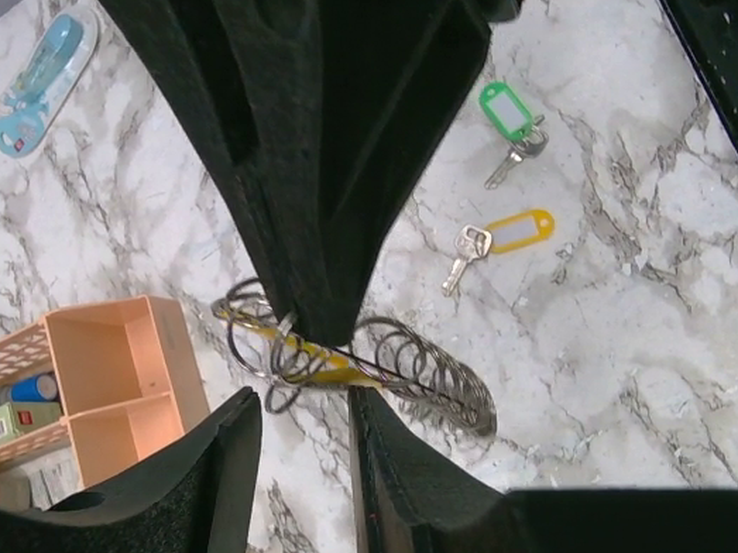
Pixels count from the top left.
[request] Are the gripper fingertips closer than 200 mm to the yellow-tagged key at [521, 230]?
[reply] No.
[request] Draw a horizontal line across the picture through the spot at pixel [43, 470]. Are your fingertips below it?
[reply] No.
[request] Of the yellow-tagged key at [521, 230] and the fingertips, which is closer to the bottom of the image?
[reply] The fingertips.
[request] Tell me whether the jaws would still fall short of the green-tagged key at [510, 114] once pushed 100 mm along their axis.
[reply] Yes.
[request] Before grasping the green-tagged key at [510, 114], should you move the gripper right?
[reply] Yes.
